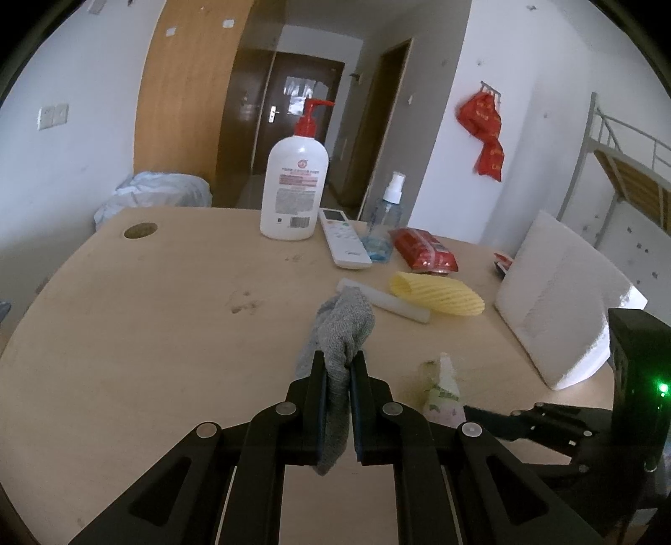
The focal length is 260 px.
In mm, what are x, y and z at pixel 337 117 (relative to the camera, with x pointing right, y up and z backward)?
(8, 2550, -3139)

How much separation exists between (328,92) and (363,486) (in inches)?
159.20

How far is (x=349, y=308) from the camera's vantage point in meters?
0.121

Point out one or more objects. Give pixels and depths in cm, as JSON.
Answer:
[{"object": "grey cloth", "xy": [344, 323], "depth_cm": 11.3}, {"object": "bench", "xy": [126, 318], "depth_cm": 17.4}]

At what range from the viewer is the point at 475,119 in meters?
1.116

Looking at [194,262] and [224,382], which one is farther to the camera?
[194,262]

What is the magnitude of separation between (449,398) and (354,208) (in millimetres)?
2824

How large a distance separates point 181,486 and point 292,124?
12.973ft

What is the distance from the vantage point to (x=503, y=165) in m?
1.438

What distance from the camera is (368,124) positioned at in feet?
7.469

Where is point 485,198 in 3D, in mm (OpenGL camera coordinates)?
(1093, 690, -1596)

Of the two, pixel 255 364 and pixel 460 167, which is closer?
pixel 255 364

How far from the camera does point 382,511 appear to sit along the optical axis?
109mm

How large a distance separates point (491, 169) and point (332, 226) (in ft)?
5.278

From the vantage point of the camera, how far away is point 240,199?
2490 millimetres

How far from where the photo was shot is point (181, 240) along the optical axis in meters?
0.295

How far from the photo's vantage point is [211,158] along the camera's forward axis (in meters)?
1.194
